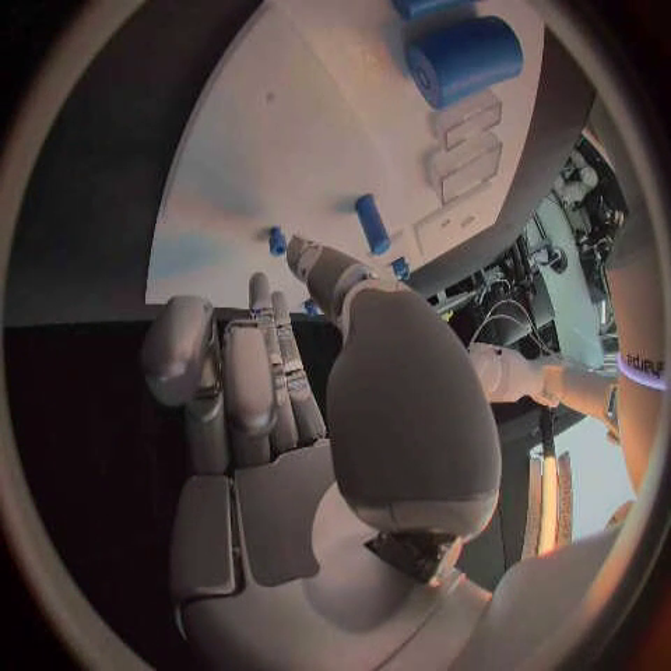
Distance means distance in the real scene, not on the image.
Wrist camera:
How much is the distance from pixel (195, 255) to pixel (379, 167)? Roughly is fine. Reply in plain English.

My estimate is 160 millimetres.

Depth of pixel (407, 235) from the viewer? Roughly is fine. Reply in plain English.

Somewhere near 224 millimetres.

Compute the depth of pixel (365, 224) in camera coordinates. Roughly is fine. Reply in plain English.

About 135 millimetres from the camera.

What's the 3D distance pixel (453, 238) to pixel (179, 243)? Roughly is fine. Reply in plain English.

roughly 371 millimetres

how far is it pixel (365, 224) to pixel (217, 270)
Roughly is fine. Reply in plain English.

My estimate is 139 millimetres.

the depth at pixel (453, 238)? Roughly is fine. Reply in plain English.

It's roughly 266 millimetres from the lens.

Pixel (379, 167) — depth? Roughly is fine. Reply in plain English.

Estimated at 122 millimetres.

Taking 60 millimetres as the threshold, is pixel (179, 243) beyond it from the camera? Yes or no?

yes

